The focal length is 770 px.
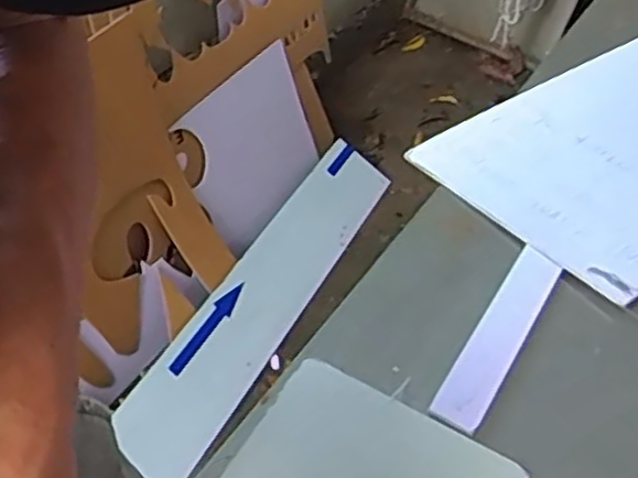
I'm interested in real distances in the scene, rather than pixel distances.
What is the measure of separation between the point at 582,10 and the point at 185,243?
128.0cm

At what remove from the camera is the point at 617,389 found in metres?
0.504

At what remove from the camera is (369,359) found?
0.488 metres

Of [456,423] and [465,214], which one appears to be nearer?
[456,423]

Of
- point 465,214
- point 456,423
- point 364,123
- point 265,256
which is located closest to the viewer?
point 456,423

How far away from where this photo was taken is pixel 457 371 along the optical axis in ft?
1.576

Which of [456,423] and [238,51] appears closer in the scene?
[456,423]

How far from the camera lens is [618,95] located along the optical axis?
0.709m

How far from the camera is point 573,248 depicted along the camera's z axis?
56.2 cm

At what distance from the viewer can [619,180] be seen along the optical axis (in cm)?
62.3

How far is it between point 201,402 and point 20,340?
42.28 inches

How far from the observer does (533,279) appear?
21.83 inches

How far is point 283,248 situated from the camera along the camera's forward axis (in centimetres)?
151.2

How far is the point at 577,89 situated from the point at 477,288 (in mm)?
278

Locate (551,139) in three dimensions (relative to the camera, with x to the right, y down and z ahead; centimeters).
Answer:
(19.2, -8.5, 65.9)

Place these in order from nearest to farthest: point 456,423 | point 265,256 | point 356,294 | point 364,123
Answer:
point 456,423, point 356,294, point 265,256, point 364,123

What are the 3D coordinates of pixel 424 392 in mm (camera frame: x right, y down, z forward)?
(61, 89, 478)

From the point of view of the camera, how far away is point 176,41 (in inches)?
53.14

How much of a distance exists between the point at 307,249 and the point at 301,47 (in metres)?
0.481

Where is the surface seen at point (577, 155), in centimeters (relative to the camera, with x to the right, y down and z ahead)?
(20.9, -7.0, 64.6)

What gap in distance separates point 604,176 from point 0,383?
50.2cm

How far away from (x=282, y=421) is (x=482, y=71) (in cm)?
178.9

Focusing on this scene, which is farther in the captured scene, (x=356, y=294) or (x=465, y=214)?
(x=465, y=214)
